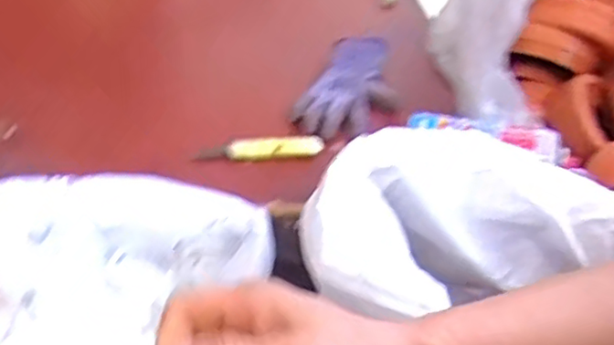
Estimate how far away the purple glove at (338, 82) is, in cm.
79.9
